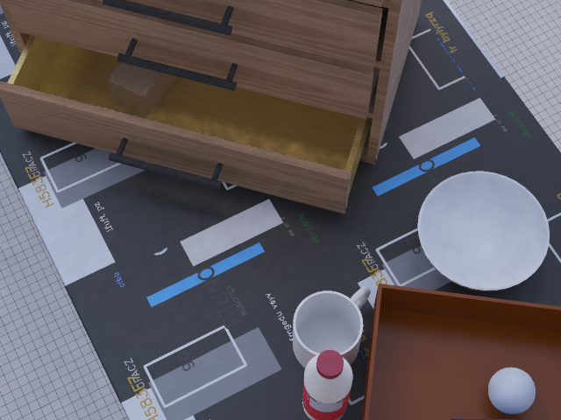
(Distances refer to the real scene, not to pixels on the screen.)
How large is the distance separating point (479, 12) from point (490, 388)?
4.180ft

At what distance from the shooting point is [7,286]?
2074 millimetres

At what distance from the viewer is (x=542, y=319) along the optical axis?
1323 mm

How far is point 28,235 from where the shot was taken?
2122 mm

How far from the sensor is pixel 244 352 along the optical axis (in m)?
1.34

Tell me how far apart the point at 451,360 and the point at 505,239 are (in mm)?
186

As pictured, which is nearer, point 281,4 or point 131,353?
point 281,4

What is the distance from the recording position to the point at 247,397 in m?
1.32

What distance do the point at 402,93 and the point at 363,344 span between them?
1.254ft

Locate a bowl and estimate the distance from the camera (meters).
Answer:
(483,231), 1.410 meters

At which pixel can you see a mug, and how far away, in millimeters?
(329,325), 1354 millimeters

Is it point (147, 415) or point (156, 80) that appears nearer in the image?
point (147, 415)

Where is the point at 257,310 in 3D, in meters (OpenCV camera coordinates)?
(-0.030, 0.130, 1.367)

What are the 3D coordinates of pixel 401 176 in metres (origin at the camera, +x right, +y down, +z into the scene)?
(0.166, -0.046, 1.451)

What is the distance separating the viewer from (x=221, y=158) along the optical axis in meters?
1.37

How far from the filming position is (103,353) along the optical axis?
1.34 meters

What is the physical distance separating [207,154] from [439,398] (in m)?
0.43

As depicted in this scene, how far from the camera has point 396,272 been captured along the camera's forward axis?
54.69 inches

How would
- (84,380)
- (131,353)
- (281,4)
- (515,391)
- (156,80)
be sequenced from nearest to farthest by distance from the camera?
(281,4), (515,391), (131,353), (156,80), (84,380)
